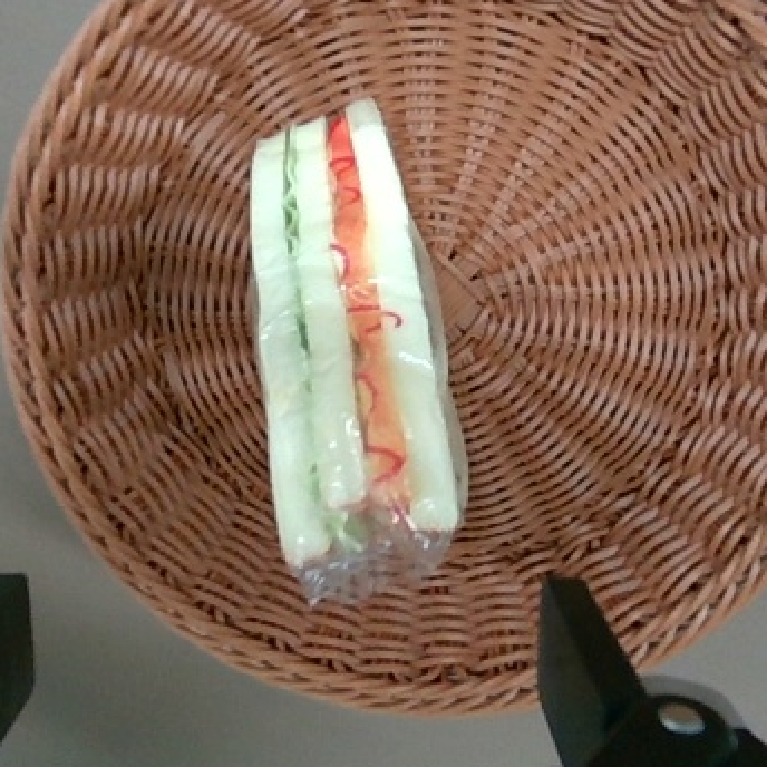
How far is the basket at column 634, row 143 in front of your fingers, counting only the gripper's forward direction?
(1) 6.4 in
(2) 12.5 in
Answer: (1) 6.4 in
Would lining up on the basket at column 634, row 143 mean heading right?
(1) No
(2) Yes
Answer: (2) Yes
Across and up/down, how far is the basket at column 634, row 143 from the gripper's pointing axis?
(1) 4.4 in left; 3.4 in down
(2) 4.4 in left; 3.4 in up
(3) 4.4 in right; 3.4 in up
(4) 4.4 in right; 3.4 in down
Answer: (3) 4.4 in right; 3.4 in up
